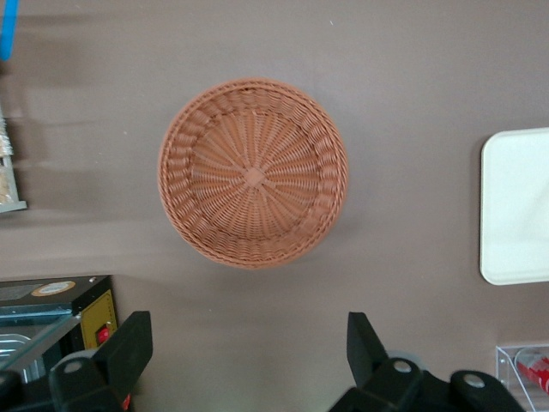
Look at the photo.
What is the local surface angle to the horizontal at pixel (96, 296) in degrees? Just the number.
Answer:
87
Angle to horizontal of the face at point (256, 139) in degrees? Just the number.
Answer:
2
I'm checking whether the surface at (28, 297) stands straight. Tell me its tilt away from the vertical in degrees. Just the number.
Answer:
2
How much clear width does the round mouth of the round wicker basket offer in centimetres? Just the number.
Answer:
27.5
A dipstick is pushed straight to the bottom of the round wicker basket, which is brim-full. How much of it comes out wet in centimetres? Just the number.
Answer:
4.6
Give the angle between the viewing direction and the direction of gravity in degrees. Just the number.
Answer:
9
